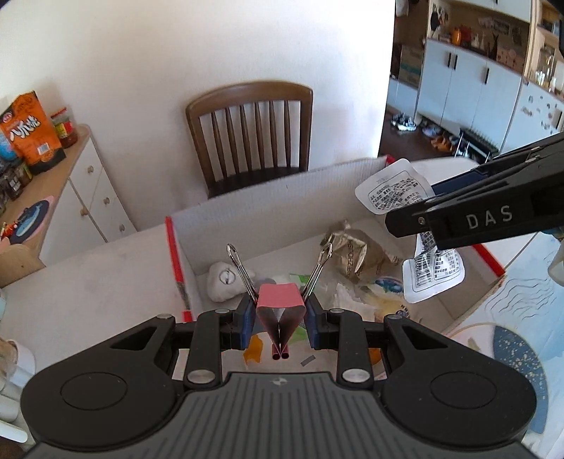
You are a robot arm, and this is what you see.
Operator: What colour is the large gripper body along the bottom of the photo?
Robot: Black or dark grey
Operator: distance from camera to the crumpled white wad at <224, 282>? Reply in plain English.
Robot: The camera's distance to the crumpled white wad at <224, 282> comes out to 29 cm.
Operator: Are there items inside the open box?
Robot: Yes, there are several items inside the box.
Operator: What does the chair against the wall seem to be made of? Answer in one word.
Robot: Wood
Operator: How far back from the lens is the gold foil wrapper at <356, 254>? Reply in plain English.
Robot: The camera depth at the gold foil wrapper at <356, 254> is 28 cm.
